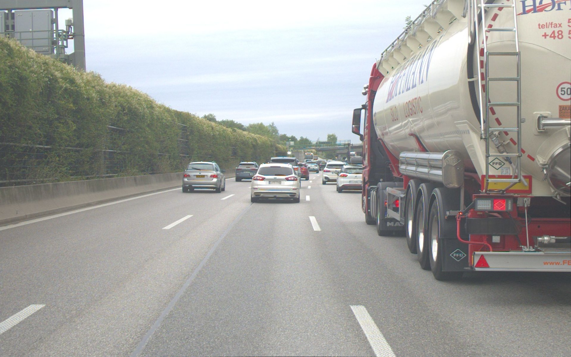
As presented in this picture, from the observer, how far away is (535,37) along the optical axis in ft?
32.0

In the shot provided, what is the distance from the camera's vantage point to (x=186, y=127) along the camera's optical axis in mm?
63761

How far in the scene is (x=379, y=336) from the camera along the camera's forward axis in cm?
897

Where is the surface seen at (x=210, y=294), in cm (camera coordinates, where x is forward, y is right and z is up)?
(1174, -85, -136)

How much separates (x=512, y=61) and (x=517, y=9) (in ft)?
1.63

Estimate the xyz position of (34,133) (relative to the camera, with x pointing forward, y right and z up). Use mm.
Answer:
(28486, -6967, 1141)

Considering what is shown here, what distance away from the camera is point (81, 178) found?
33269 millimetres

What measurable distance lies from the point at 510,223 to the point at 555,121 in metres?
2.08

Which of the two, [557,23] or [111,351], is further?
[557,23]

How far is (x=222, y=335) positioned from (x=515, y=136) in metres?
3.24

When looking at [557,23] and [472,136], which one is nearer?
[557,23]

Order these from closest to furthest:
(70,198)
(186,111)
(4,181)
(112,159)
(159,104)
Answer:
(4,181), (70,198), (112,159), (159,104), (186,111)

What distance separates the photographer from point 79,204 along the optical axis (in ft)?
101

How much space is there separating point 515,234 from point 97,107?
27.3 meters

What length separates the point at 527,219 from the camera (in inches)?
391

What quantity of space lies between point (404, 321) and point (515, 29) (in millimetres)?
3037

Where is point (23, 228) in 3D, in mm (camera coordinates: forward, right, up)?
(22229, -5663, -1163)

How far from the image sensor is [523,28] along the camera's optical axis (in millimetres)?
9825

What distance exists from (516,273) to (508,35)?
2251mm

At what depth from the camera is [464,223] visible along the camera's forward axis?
38.6ft

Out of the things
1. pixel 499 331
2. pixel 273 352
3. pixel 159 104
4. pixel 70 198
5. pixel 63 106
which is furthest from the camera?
pixel 159 104

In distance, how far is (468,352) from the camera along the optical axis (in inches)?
323
